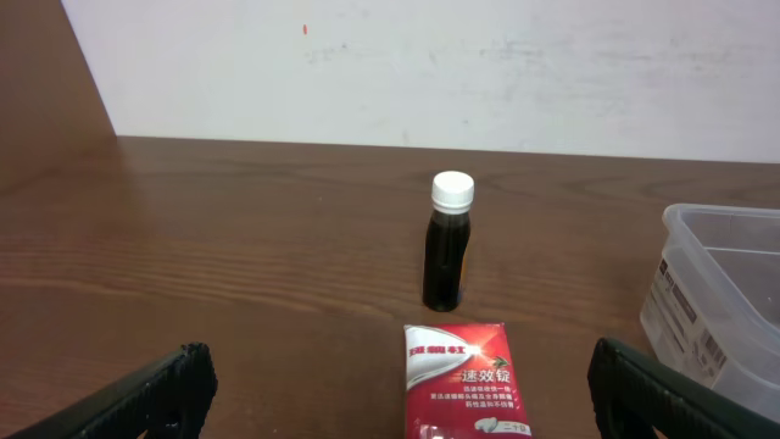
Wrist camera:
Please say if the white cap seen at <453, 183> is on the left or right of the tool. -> right
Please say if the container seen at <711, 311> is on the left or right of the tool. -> right
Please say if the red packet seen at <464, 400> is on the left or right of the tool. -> right
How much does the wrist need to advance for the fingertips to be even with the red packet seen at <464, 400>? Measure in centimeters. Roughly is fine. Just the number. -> 9
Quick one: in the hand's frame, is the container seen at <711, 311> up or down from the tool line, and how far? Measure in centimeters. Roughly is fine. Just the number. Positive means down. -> 8
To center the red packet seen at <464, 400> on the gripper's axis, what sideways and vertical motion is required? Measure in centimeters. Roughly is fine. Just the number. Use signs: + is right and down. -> (4, 12)
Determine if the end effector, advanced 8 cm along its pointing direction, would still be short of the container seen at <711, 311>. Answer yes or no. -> yes
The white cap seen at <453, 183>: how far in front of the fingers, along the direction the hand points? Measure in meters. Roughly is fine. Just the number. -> 0.19
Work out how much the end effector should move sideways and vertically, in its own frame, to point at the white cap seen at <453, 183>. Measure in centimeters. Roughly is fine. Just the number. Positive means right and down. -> (4, 3)
